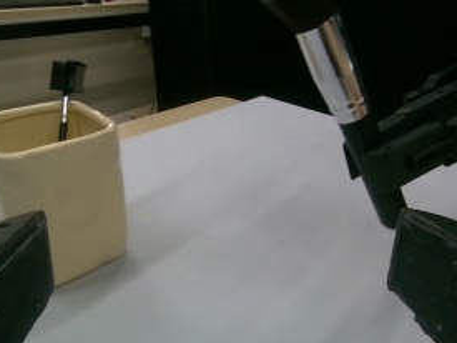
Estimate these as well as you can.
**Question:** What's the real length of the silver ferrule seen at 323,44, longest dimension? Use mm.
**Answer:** About 48 millimetres, I think.

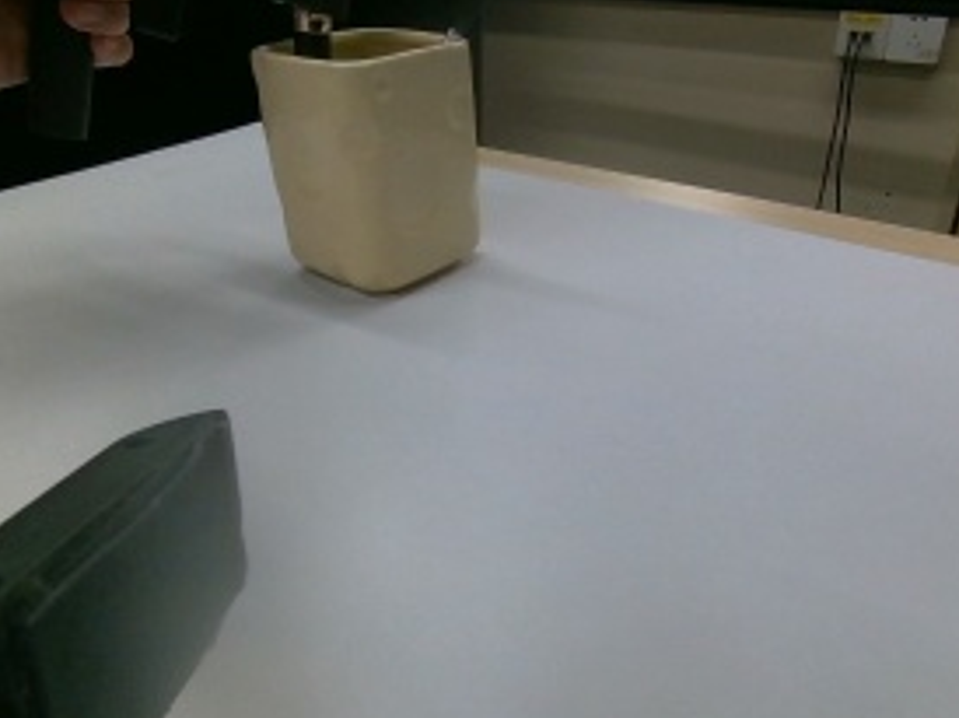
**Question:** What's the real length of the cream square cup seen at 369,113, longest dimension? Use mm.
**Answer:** About 136 millimetres, I think.

